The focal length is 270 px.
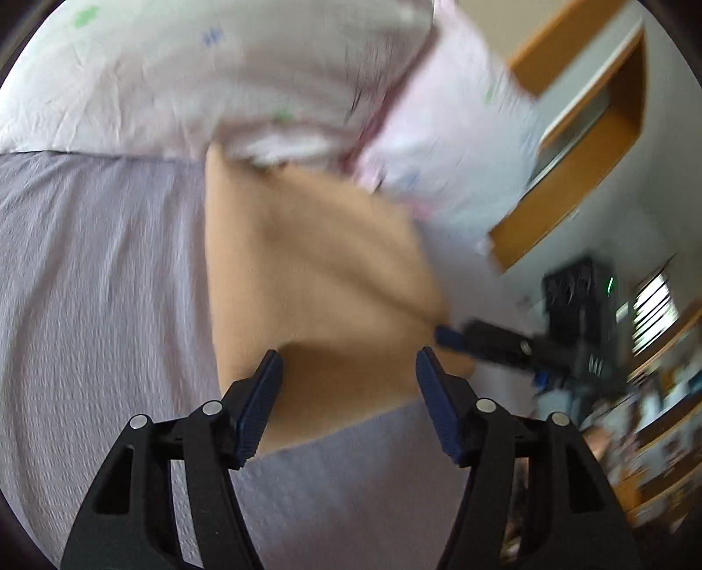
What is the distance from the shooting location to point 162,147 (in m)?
0.19

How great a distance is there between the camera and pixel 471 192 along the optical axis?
47.1 cm

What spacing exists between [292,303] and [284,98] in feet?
0.71

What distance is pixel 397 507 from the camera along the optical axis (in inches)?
5.75

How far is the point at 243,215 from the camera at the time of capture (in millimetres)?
170

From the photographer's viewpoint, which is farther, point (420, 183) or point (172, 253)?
point (420, 183)

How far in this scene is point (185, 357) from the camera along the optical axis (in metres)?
0.13

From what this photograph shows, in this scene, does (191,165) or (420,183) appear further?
(420,183)

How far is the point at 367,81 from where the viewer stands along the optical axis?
0.27 metres

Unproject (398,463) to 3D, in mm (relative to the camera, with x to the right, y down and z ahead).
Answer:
(37, 134, 172)

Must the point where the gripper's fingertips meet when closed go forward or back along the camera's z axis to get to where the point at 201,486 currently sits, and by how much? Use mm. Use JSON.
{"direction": "back", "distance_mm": 88}

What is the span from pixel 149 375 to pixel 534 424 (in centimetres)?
18.0

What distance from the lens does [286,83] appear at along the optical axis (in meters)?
0.21

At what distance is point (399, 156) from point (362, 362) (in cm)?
33.1

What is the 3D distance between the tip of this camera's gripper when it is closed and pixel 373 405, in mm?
45

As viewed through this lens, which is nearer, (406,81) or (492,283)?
(406,81)

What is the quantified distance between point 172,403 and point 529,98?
73.4 cm

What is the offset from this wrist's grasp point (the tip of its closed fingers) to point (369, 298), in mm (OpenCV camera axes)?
(14, -27, 61)

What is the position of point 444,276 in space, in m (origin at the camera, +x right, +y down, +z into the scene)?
(0.152, -0.017, 0.419)

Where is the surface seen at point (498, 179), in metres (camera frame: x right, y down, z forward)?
(0.304, -0.219, 0.466)

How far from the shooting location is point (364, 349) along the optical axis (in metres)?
0.17

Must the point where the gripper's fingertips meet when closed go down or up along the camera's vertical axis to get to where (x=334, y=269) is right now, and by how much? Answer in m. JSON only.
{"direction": "up", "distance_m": 0.047}

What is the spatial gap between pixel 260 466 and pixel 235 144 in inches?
11.12

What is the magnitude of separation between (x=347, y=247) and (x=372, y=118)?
0.27m

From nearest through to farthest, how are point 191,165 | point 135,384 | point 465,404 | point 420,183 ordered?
point 465,404, point 135,384, point 191,165, point 420,183

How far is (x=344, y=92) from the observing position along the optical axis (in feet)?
0.86

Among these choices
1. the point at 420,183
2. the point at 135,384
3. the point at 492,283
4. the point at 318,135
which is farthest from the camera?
the point at 492,283
